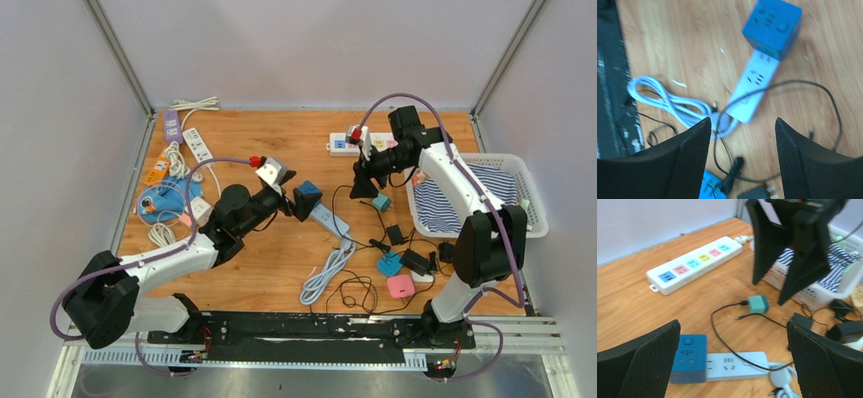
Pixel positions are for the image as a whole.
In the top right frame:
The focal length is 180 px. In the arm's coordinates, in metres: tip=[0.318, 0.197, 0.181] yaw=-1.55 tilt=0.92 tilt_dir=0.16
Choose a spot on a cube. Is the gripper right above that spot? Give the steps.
Cube: pixel (772, 27)
Going straight down, the gripper lands at: (764, 112)
Offset right in the picture ≈ 0.021 m
Offset up in the picture ≈ 0.111 m
Picture right, in the arm's axes = (cos(yaw), sin(yaw)) = (cos(-1.55), sin(-1.55)) = (0.021, -1.000)
Picture up, in the arm's axes = (-sin(yaw), cos(yaw)) = (1.000, 0.021)
Move = offset right * picture right + offset up * picture up = 0.021 * (0.021, -1.000) + 0.111 * (1.000, 0.021) = (0.111, -0.019) m
Target = tip + move = (0.318, 0.197) + (0.111, -0.019) = (0.429, 0.178) m
Distance to move = sqrt(0.111^2 + (-0.019)^2) = 0.113 m
Lined up (within 0.02 m)? 0.113 >= 0.02, so no
